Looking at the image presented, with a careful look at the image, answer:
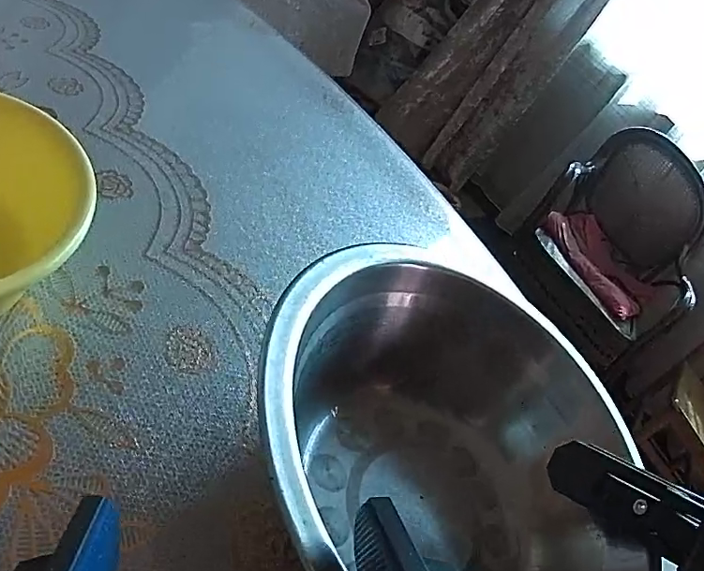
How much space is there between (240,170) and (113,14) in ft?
0.641

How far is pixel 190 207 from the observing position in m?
0.259

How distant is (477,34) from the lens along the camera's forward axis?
2.060m

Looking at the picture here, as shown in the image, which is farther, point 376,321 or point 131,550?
point 376,321

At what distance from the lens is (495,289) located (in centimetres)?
23.2

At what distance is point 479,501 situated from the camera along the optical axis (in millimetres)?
225

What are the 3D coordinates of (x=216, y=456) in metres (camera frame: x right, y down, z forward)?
(-0.044, 0.056, 0.181)

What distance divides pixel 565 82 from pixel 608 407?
215.1 centimetres

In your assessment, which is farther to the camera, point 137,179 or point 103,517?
point 137,179

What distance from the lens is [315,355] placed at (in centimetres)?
19.2

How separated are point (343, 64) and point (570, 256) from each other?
1.030 metres

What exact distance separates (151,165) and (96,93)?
2.70 inches

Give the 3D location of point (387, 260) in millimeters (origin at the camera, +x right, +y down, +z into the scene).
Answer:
(13, -9, 206)

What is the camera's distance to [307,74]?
17.62 inches

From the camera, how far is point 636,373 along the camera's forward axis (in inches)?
73.05

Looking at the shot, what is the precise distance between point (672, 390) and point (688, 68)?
116.6 cm

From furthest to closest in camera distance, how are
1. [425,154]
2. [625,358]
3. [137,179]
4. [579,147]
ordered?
1. [425,154]
2. [579,147]
3. [625,358]
4. [137,179]

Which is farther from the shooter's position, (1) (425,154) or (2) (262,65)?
(1) (425,154)

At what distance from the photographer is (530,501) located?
0.733 ft

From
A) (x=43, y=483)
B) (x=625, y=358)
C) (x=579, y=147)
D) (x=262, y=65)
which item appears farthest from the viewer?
(x=579, y=147)

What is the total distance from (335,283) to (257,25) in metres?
0.389

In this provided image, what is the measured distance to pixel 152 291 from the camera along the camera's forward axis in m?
0.213

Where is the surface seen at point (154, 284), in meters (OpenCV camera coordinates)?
(-0.077, -0.001, 0.216)
